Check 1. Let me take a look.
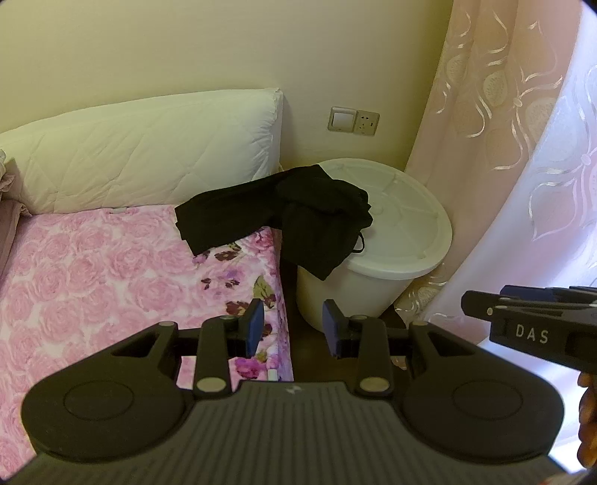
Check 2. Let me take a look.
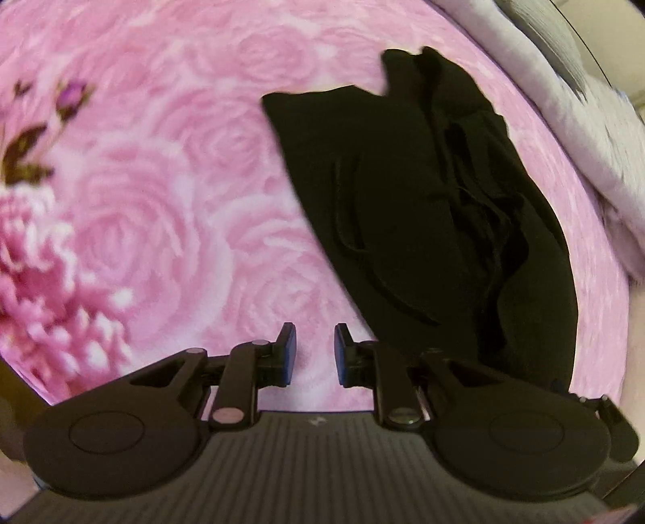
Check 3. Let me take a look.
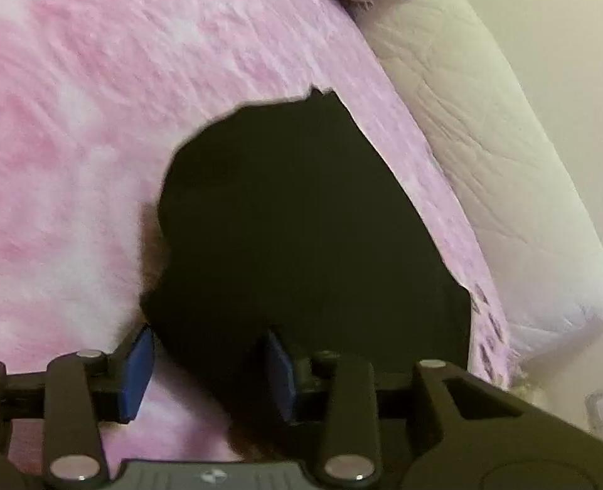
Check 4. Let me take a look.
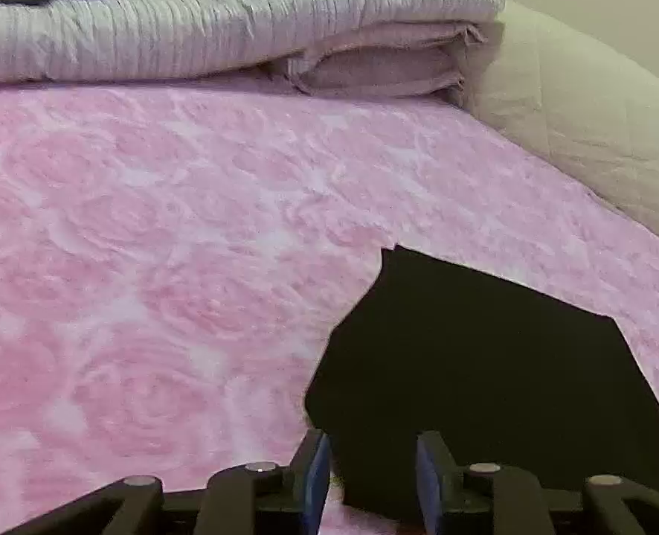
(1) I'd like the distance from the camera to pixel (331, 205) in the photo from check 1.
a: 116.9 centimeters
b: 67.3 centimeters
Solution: b
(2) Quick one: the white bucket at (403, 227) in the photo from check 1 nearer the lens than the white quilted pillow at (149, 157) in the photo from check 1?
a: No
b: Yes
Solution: a
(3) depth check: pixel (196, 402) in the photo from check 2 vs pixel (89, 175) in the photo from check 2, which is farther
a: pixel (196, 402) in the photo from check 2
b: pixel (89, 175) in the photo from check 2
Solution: b
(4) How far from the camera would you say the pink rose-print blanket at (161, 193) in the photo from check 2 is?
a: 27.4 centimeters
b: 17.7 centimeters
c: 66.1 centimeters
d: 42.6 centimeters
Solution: b
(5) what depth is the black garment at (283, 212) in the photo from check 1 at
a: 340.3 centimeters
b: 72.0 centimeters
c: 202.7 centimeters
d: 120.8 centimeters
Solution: b
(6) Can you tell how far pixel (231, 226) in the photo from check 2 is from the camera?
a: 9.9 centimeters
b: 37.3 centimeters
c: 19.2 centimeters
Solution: c
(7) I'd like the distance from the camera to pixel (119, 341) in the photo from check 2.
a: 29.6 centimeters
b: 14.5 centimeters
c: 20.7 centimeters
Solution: b
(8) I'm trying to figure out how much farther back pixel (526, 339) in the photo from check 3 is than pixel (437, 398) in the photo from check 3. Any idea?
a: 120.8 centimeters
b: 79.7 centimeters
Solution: b
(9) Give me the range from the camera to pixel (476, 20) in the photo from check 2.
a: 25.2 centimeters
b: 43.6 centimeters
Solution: b
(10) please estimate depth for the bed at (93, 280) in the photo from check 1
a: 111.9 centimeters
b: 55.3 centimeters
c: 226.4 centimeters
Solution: b
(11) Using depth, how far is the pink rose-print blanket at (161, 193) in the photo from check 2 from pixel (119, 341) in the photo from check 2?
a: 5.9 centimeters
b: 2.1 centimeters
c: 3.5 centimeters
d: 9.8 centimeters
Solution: d
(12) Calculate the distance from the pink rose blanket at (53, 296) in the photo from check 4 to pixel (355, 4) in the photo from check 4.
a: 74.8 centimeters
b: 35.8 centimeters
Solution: a
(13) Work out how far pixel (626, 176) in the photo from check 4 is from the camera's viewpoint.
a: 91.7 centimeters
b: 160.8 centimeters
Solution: a
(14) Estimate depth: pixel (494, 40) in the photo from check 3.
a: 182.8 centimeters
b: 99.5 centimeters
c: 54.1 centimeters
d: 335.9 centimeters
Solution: b
